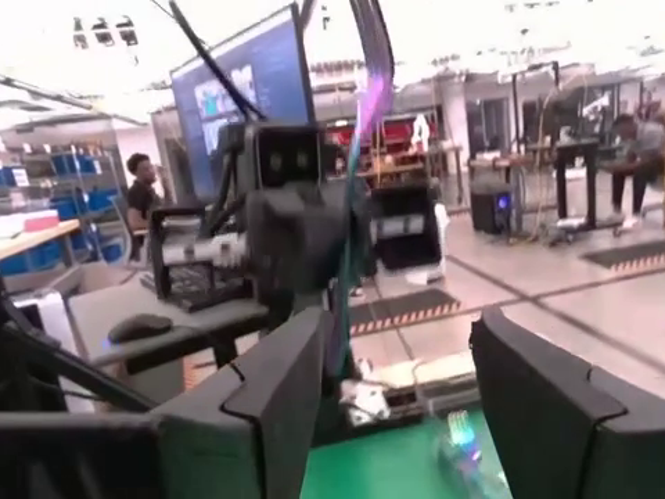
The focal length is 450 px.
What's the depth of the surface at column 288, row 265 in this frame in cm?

25.8

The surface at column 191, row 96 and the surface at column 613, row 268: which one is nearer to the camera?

surface at column 191, row 96

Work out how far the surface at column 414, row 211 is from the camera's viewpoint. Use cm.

30.3

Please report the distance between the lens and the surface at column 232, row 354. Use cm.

97.8

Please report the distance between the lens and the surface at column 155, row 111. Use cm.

493.6

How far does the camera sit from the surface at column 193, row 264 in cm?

26.5

